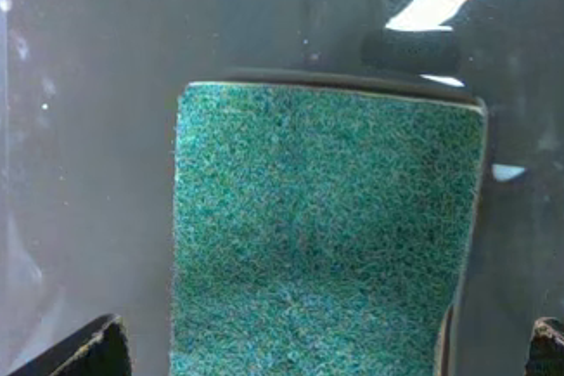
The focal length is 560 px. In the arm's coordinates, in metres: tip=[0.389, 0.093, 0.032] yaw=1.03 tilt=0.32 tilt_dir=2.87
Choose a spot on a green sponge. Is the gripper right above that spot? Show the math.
Green sponge: pixel (322, 231)
Where the gripper would land: (329, 323)
Offset right in the picture ≈ -0.002 m
Offset up in the picture ≈ 0.017 m
Picture right, in the arm's axes = (cos(yaw), sin(yaw)) = (cos(1.03), sin(1.03)) = (0.515, 0.857)
Picture up, in the arm's axes = (-sin(yaw), cos(yaw)) = (-0.857, 0.515)
Move = offset right × picture right + offset up × picture up = -0.002 × (0.515, 0.857) + 0.017 × (-0.857, 0.515) = (-0.016, 0.007) m
Target = tip + move = (0.389, 0.093) + (-0.016, 0.007) = (0.373, 0.100) m
Distance to move = √((-0.016)² + 0.007²) = 0.017 m
Lined up (within 0.02 m)? 0.017 < 0.02, so yes
